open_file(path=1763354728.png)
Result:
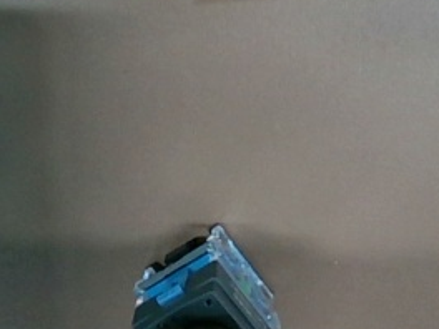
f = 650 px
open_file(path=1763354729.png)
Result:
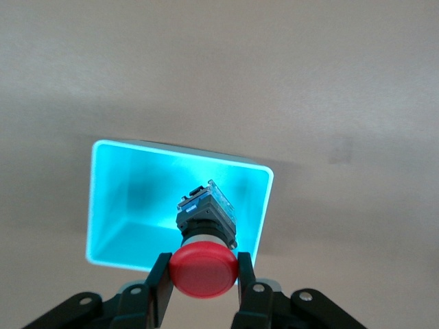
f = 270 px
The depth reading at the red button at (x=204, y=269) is fourteen centimetres.
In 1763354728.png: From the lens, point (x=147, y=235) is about twenty centimetres away.
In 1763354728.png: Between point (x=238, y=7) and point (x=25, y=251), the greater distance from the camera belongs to point (x=25, y=251).
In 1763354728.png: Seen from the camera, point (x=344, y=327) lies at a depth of twenty-one centimetres.
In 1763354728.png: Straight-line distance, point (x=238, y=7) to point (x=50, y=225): nine centimetres.
